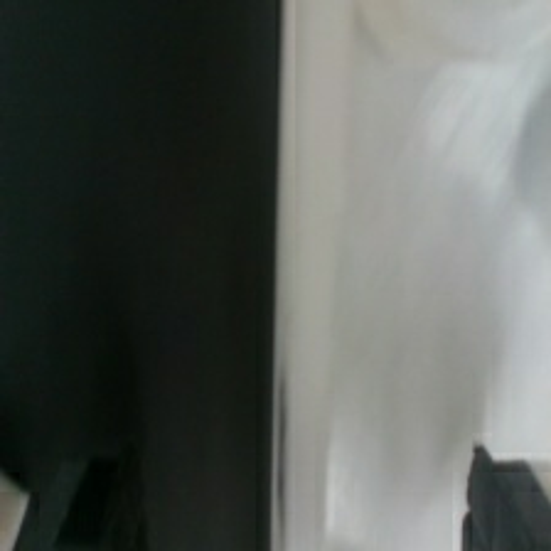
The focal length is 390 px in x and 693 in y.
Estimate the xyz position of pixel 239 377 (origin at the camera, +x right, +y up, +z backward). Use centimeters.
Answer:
(-1.1, -1.6, -10.4)

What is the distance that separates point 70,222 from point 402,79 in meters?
0.085

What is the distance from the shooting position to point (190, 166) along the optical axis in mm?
95

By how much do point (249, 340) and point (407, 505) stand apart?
56mm

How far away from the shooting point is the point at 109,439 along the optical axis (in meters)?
0.104

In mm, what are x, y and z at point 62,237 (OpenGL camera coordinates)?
(-53, 5, -95)

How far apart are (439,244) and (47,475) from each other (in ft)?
0.363

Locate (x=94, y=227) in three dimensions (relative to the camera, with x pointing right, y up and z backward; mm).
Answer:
(-45, 6, -96)

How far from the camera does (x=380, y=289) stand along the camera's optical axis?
0.349ft

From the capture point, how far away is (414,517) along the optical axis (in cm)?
11.7

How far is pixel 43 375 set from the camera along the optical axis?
0.328ft

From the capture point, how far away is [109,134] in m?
0.093

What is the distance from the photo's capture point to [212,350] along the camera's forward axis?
0.103 m

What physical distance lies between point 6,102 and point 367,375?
0.098 m

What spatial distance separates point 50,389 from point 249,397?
51 millimetres

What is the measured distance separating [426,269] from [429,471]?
0.035 meters

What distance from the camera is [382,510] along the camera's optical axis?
4.57 inches

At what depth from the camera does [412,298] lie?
0.107 meters
